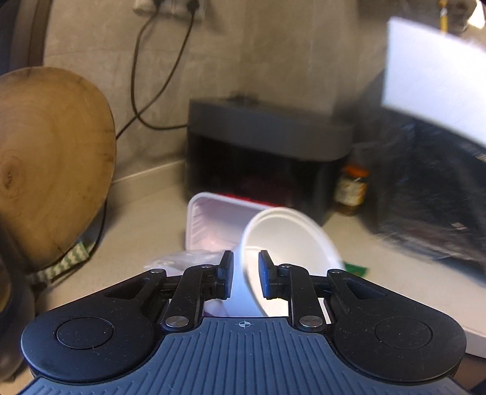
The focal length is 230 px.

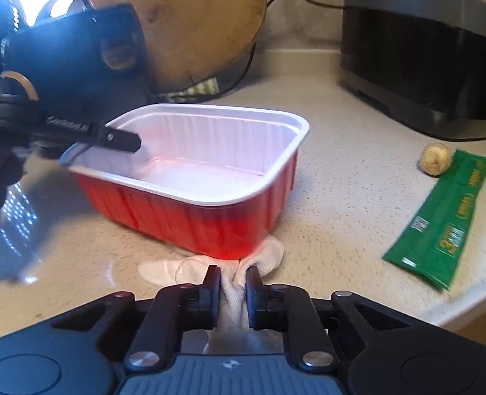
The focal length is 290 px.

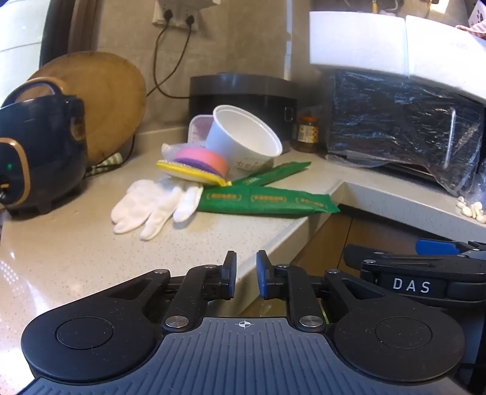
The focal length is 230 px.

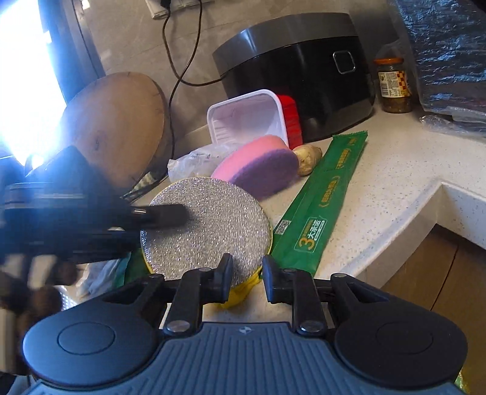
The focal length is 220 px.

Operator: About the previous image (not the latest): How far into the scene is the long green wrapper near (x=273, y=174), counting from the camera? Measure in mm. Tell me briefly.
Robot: That's 414 millimeters.
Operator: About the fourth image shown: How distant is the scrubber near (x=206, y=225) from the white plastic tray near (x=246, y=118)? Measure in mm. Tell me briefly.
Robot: It's about 266 millimeters.
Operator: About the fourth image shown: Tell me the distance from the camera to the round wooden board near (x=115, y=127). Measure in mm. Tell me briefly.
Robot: It's about 449 millimeters away.
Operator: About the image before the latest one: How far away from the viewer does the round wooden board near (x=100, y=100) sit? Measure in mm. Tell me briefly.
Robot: I'd say 430 millimeters.
